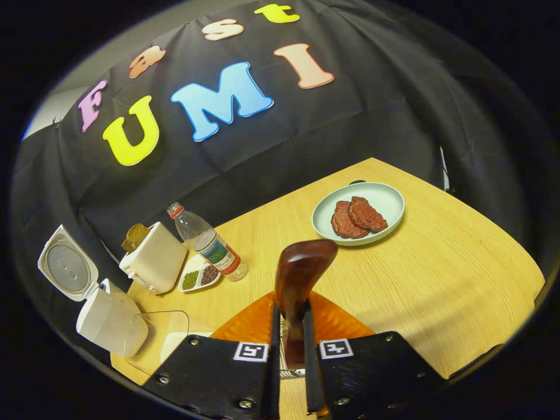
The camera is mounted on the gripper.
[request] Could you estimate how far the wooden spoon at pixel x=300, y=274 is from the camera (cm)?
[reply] 8.6 cm
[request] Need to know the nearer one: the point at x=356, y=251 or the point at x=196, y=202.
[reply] The point at x=356, y=251
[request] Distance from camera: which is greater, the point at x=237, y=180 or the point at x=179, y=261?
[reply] The point at x=237, y=180
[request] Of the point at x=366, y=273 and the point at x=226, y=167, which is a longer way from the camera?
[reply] The point at x=226, y=167
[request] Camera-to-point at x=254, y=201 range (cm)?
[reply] 76.7 cm
